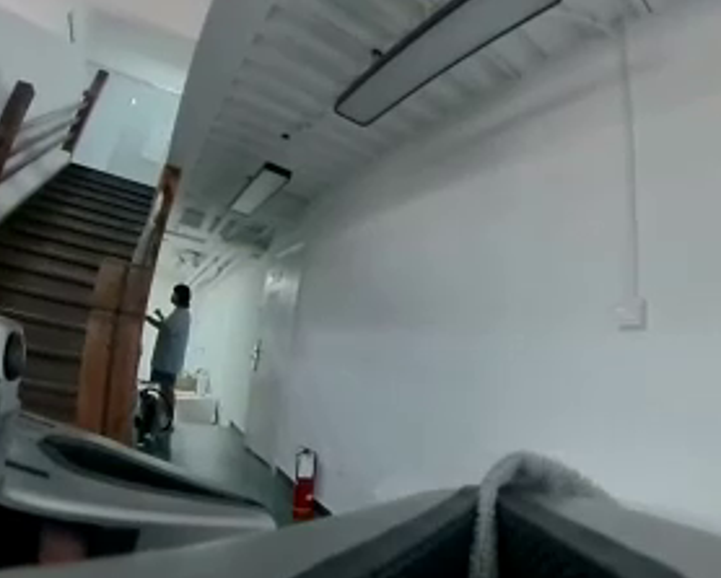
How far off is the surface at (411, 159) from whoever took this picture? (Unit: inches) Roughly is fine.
Around 98 inches.
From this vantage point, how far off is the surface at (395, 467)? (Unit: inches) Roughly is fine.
Around 77 inches.
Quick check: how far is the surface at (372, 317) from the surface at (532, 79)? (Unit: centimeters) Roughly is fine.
Around 164 centimeters.
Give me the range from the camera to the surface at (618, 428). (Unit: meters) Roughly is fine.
Around 0.98 meters.
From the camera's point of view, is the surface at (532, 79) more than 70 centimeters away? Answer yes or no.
Yes.
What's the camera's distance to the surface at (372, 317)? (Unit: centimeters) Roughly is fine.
Around 247 centimeters.
